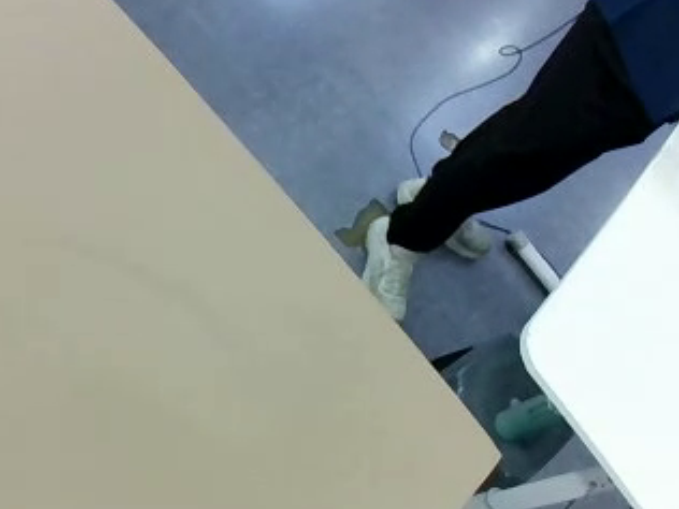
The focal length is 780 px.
The depth of the spot at pixel column 151, row 7 is 2.1 meters.
In camera coordinates, the spot at pixel column 121, row 18 has a depth of 0.9 meters.
From the look of it, the spot at pixel column 510, row 121 is 1.6 meters from the camera.
From where the picture was taken, the spot at pixel column 514, row 93 is about 2.7 meters away.
